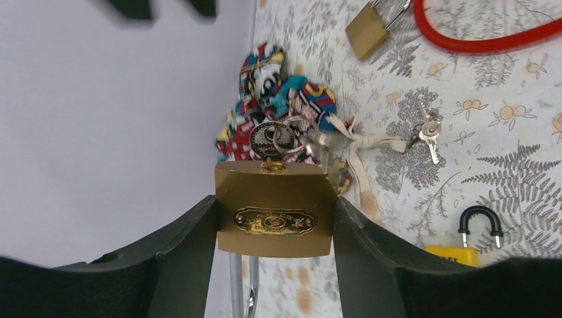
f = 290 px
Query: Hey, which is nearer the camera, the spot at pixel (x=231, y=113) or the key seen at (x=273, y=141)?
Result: The key seen at (x=273, y=141).
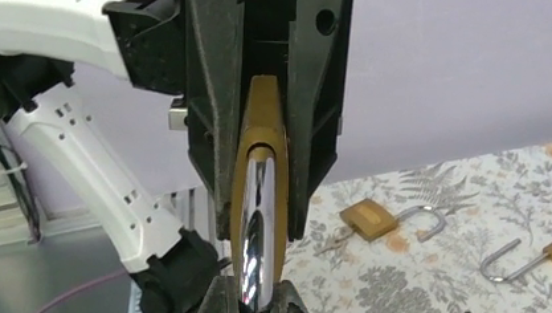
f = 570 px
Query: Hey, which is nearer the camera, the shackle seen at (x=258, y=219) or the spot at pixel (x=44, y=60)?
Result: The shackle seen at (x=258, y=219).
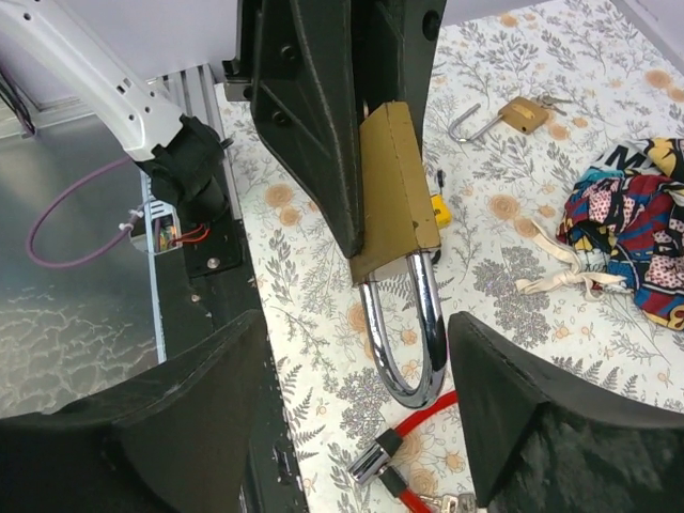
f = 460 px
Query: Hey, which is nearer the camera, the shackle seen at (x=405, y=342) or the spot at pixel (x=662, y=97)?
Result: The shackle seen at (x=405, y=342).
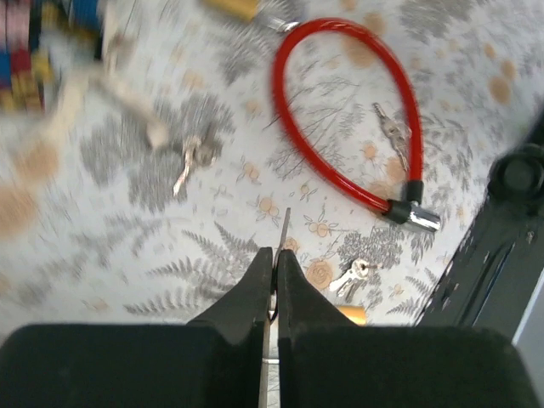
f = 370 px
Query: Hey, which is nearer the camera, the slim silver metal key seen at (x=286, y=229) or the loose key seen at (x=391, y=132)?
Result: The slim silver metal key.
